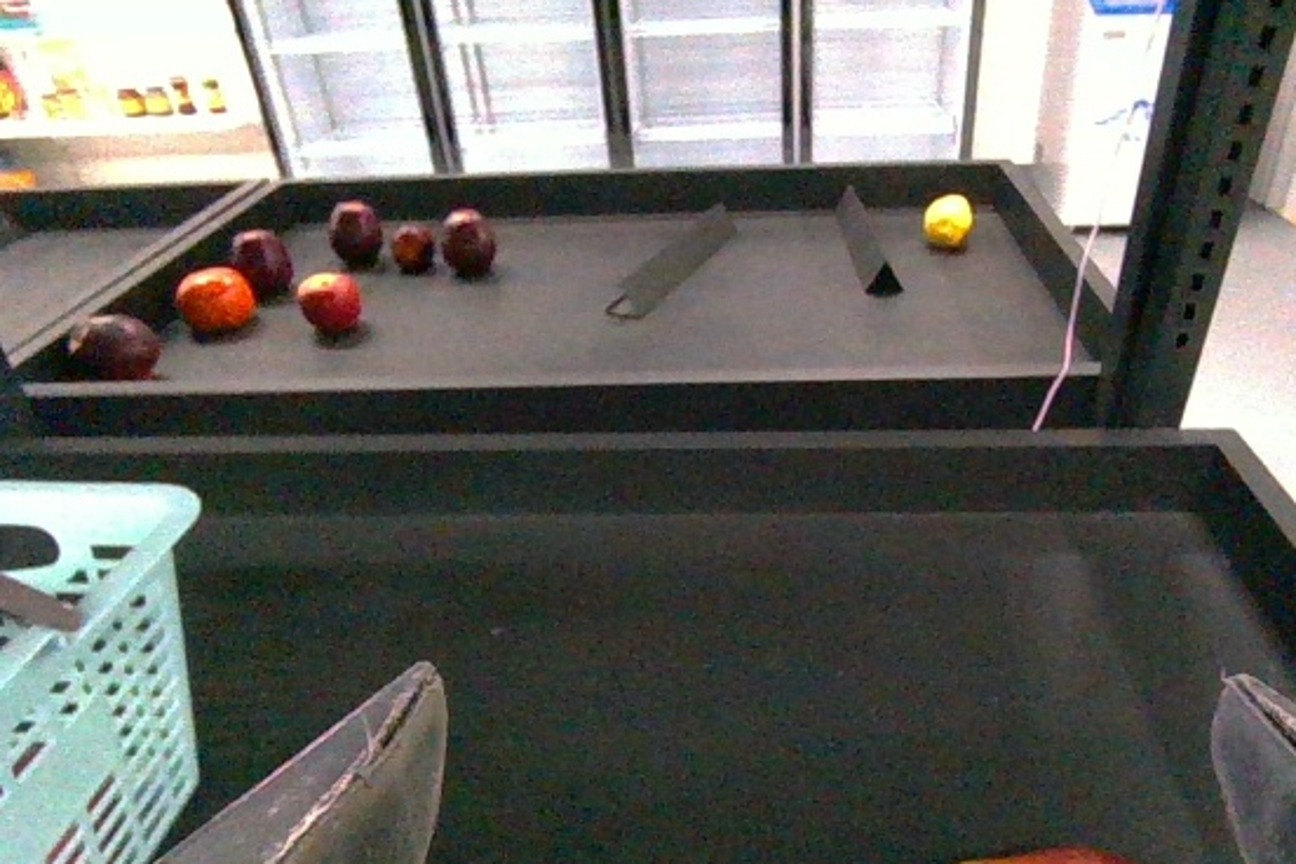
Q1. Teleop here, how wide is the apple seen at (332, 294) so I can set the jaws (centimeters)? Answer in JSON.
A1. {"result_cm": 7.2}

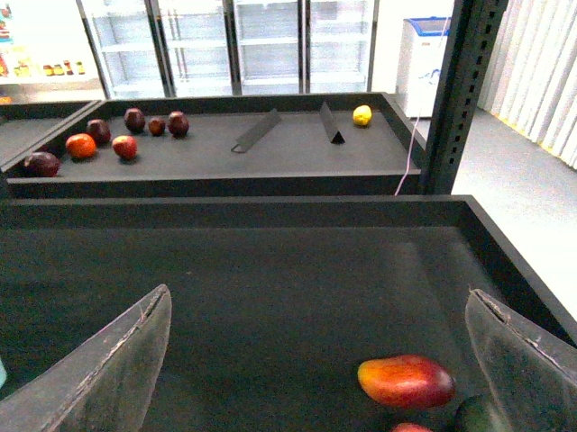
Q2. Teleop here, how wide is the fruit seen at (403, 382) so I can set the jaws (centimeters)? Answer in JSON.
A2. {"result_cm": 6.7}

